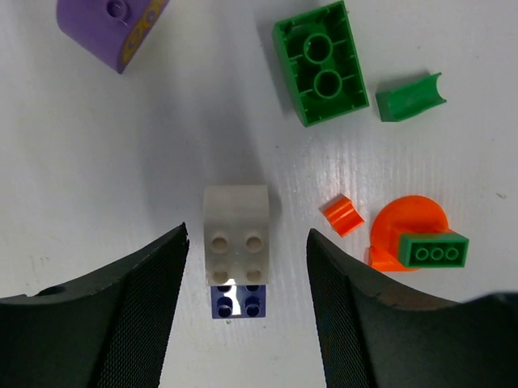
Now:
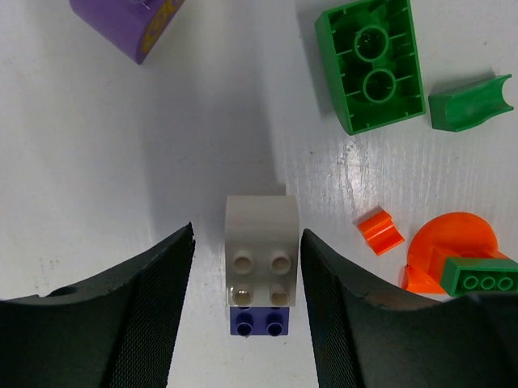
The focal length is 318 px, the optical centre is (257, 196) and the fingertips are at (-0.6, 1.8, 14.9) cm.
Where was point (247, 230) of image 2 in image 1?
[222, 214]
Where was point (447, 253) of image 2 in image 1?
[402, 231]
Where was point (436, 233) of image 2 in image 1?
[393, 215]
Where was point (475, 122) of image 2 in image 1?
[414, 112]
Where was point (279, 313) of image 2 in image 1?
[257, 296]
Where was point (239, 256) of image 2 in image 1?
[216, 237]
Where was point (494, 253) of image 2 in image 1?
[444, 229]
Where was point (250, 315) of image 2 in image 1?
[230, 299]
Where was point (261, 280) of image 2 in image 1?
[236, 258]
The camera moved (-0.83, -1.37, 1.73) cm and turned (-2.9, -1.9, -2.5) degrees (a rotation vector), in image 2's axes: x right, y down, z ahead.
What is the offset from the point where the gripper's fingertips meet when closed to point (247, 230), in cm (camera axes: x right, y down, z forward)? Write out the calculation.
Match in image 1: (222, 214)
Lens distortion: small
Corrected for the turn = (222, 214) rotated by (2.9, 1.9, 2.5) degrees = (232, 197)
Shift in y = 197 - 230 = -33 px
Pixels from centre = 197 - 196 = 1 px
Depth = (focal length * move down - pixels from centre * move ahead) / shift = (318 * (-1.37) - 1 * 1.73) / (-33) = (-435.66 - 1.73) / (-33) = -437.39 / (-33) = 13.3 cm
Right of the camera = (x - centre x) * depth / focal length = (247 - 257) * 13.3 / 318 = -0.4 cm
Down from the camera = (y - centre y) * depth / focal length = (230 - 196) * 13.3 / 318 = 1.4 cm
Offset = (right, down, depth) - fingertips = (-0.4, 1.4, 13.3) - (-0.6, 1.8, 14.9) = (0.2, -0.4, -1.6) cm
Between the fingers? maybe
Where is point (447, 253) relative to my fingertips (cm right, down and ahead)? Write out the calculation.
Match in image 1: (402, 231)
Lens distortion: small
Corrected for the turn = (402, 231) rotated by (2.9, 1.9, 2.5) degrees = (413, 222)
Shift in x = 413 - 447 = -34 px
Pixels from centre = 413 - 257 = 156 px
Depth = (focal length * move right - pixels from centre * move ahead) / shift = (318 * (-0.83) - 156 * 1.73) / (-34) = (-263.94 - 269.88) / (-34) = -533.82 / (-34) = 15.7 cm
Right of the camera = (x - centre x) * depth / focal length = (447 - 257) * 15.7 / 318 = 9.4 cm
Down from the camera = (y - centre y) * depth / focal length = (253 - 196) * 15.7 / 318 = 2.8 cm
Offset = (right, down, depth) - fingertips = (9.4, 2.8, 15.7) - (-0.6, 1.8, 14.9) = (10.0, 1.0, 0.8) cm
Between the fingers? no
